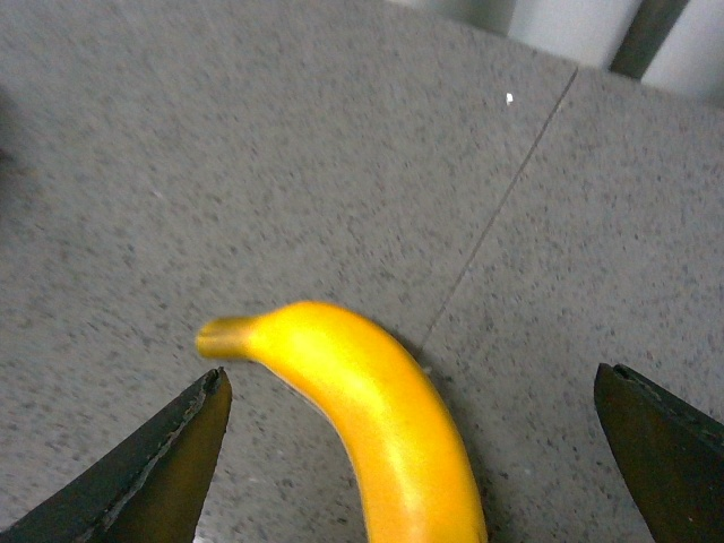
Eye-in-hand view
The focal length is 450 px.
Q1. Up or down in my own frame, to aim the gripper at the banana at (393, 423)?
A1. The gripper should go down.

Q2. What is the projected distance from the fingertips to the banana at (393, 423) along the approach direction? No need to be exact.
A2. Something like 2 centimeters.

